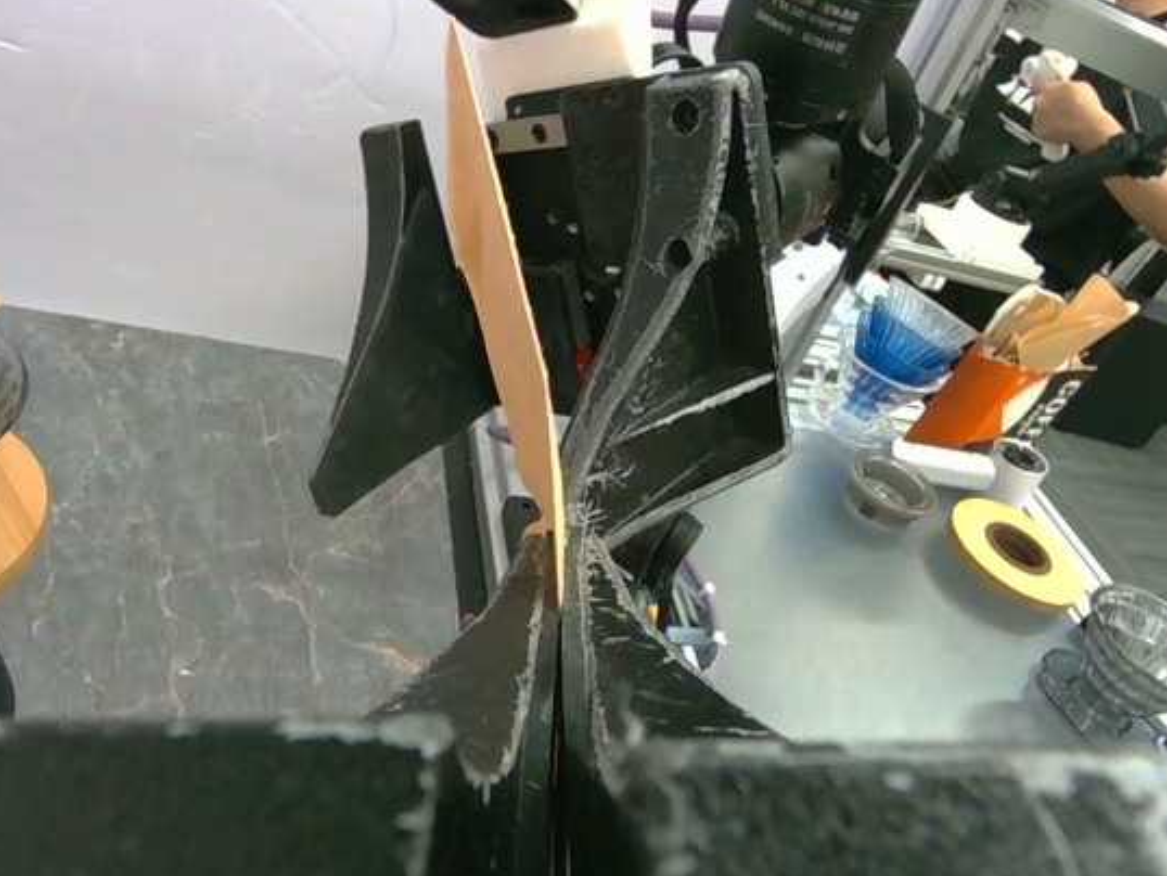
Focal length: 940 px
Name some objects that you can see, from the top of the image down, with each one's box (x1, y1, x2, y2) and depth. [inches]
1. orange box: [907, 343, 1093, 449]; 33.4 in
2. white cylinder: [985, 438, 1050, 507]; 33.0 in
3. yellow tape roll: [950, 499, 1082, 614]; 31.3 in

